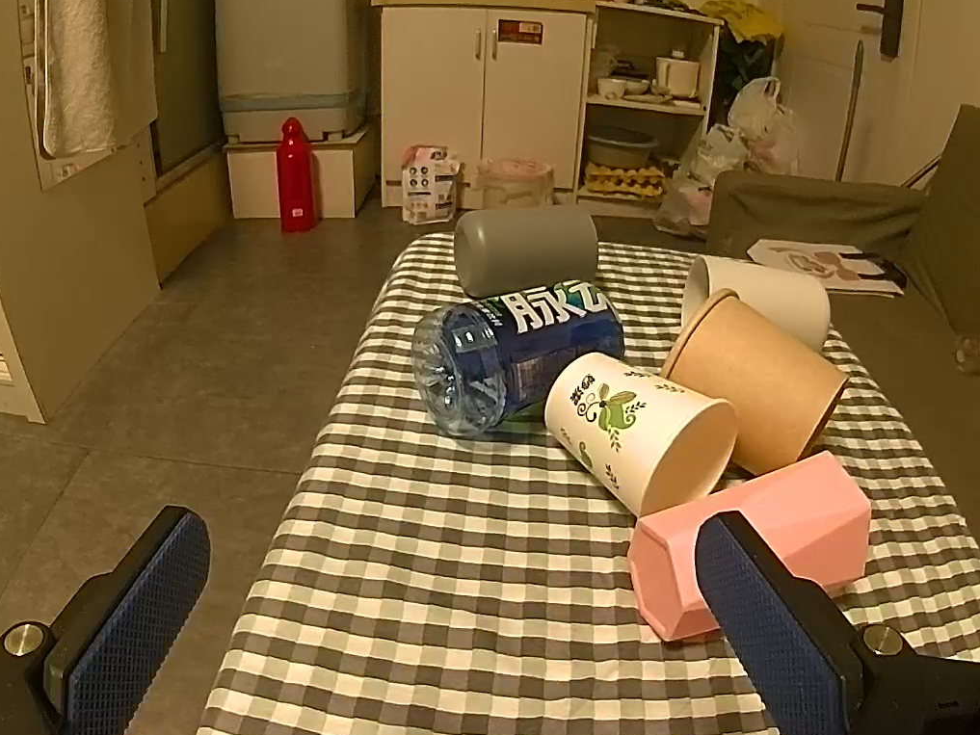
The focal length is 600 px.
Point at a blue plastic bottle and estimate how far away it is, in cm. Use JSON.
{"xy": [512, 352], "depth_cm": 30.0}
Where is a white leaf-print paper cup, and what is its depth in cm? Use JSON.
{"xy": [627, 429], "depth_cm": 25.5}
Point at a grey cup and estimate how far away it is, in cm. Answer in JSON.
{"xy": [526, 246], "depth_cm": 44.1}
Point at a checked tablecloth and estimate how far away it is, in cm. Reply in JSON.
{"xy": [473, 650], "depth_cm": 21.3}
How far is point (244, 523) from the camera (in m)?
0.891
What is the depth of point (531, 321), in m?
0.311
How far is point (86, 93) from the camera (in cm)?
100.5
